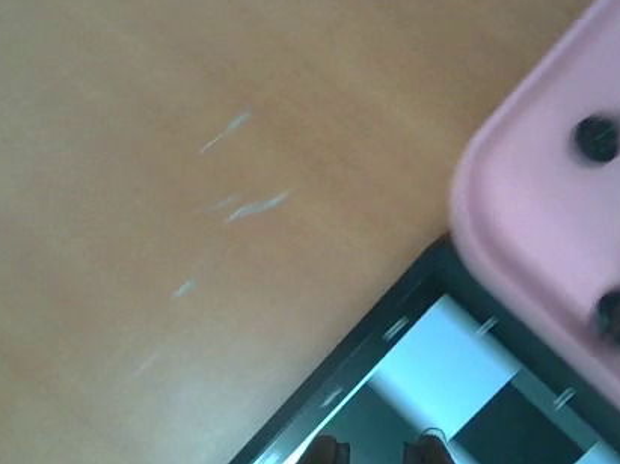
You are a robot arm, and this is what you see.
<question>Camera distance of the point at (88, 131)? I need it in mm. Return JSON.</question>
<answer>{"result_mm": 236}</answer>
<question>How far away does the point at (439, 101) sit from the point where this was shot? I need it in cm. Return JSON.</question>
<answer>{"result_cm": 19.7}</answer>
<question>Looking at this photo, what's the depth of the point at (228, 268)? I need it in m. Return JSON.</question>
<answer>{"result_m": 0.219}</answer>
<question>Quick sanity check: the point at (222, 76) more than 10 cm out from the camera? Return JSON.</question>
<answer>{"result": true}</answer>
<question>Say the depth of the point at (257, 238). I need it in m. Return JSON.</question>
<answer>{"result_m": 0.216}</answer>
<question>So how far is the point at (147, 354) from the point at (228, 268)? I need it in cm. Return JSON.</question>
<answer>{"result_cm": 4.7}</answer>
